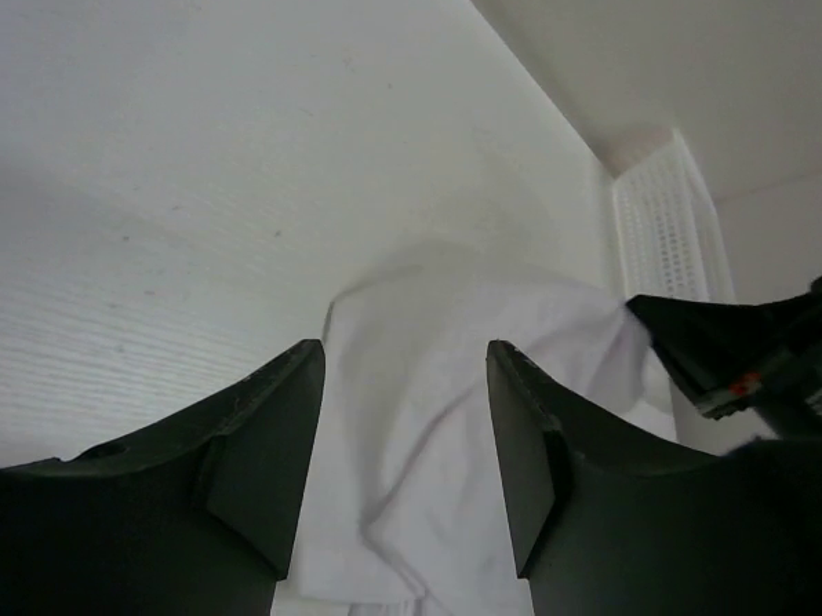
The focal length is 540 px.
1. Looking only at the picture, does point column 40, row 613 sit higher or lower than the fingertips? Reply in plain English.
Point column 40, row 613 is lower in the picture.
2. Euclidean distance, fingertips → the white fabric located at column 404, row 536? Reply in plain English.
The white fabric located at column 404, row 536 is 19.8 cm away.
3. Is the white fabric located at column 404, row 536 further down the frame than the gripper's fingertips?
Yes.
